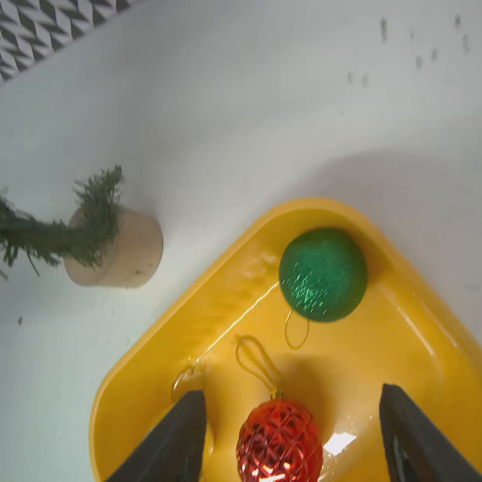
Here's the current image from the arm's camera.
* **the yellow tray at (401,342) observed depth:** 18 centimetres
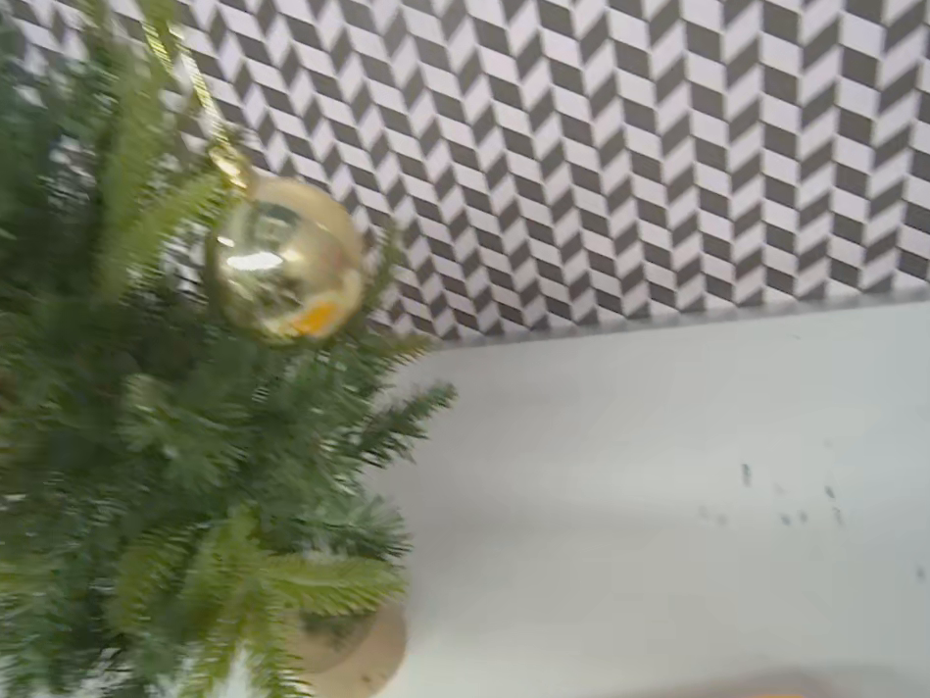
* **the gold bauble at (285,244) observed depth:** 23 centimetres
